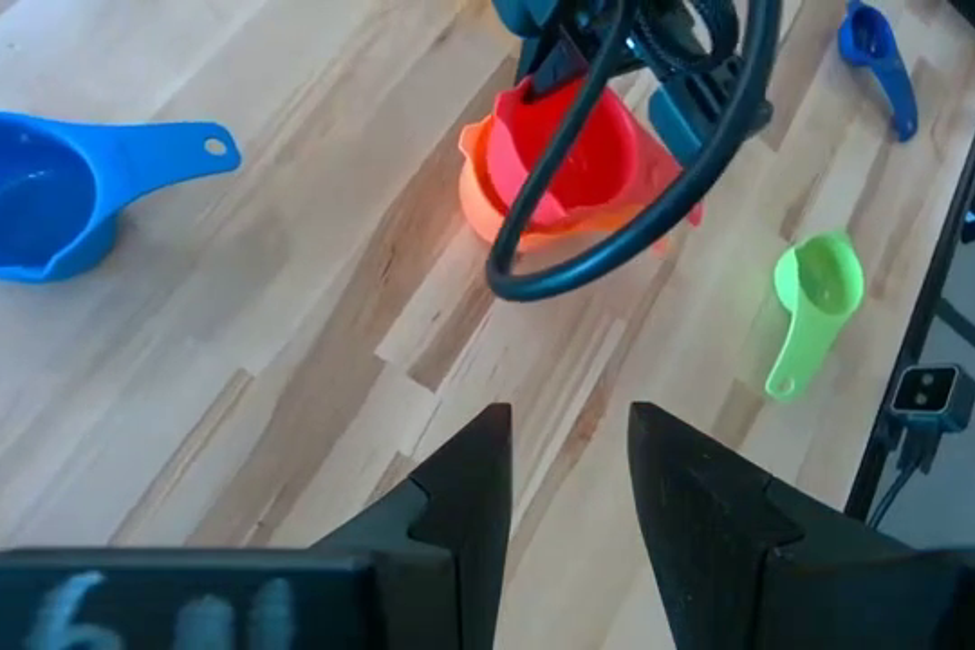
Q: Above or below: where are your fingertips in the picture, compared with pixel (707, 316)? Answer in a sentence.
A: The fingertips appear below pixel (707, 316) in the picture.
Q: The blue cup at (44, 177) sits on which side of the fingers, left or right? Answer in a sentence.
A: The blue cup at (44, 177) is positioned to the gripper's left.
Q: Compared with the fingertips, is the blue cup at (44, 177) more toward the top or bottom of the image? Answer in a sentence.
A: The blue cup at (44, 177) is nearer the top of the image than the fingertips.
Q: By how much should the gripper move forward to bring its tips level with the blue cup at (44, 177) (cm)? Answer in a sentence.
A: Ignoring sideways offset, the blue cup at (44, 177) is ahead of the fingertips along the tool axis by 21.5 cm.
